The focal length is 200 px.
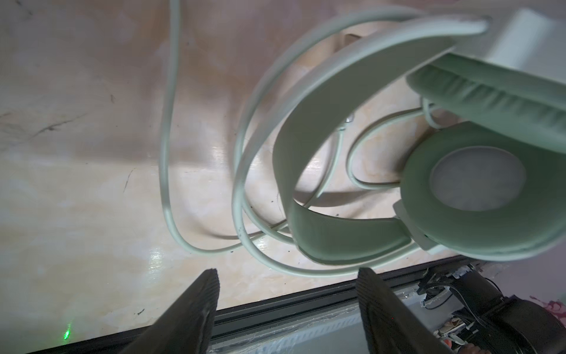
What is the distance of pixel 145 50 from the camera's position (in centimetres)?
9.2

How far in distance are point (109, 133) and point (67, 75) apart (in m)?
0.027

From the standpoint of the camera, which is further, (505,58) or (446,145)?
(446,145)

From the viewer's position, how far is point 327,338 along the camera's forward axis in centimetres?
34.8

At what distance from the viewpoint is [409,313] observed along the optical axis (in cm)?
6.2

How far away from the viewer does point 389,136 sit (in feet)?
0.566

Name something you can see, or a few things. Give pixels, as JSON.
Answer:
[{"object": "pale cord", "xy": [164, 154]}]

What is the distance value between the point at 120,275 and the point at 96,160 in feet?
0.305

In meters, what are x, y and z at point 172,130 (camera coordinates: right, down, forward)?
(-0.065, -0.020, 0.113)

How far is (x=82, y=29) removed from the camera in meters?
0.083

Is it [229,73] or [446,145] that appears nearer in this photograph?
[229,73]

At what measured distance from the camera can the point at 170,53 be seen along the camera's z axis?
96 mm

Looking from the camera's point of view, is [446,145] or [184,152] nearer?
[184,152]

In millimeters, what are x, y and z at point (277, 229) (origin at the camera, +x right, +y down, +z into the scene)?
(-8, 52, 182)

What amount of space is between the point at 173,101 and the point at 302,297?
26.0cm

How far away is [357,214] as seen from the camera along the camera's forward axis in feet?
0.700

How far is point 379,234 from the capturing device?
0.170m

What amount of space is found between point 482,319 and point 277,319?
0.353 m
